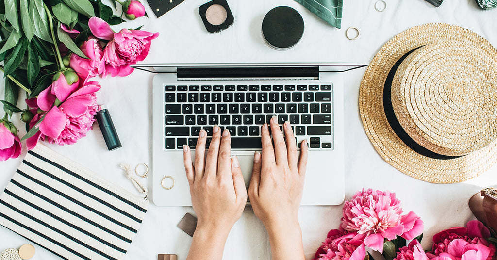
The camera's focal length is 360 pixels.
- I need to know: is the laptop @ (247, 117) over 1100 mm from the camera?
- no
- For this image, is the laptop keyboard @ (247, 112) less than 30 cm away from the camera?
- no
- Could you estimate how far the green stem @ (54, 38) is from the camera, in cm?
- approx. 53.3 cm
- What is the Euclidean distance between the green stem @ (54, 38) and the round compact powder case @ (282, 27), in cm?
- approx. 35.8 cm
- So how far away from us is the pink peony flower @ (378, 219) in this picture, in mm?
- approx. 544 mm
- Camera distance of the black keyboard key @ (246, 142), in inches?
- approx. 23.6 in
